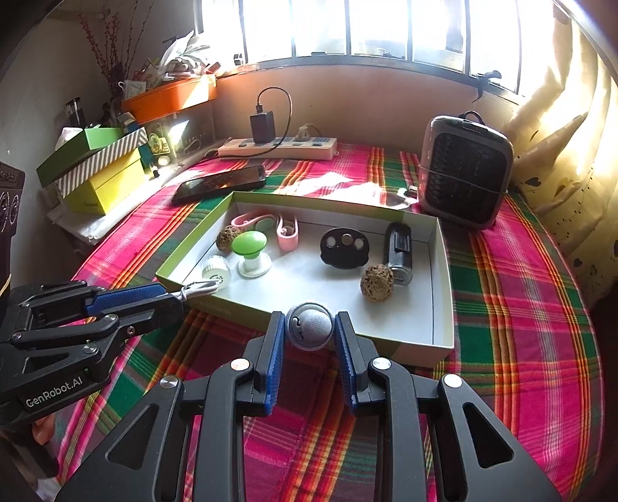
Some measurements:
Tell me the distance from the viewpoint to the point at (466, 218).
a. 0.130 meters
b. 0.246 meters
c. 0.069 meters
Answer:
b
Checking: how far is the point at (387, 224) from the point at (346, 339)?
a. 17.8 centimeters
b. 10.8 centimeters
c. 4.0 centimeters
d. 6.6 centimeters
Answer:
a
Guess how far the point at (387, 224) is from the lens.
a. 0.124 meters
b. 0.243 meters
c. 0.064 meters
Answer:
b
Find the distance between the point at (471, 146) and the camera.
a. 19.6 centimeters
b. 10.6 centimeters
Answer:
a
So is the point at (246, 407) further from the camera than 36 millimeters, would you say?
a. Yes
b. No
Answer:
a
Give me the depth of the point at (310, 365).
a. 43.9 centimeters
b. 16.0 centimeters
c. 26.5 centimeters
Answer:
b
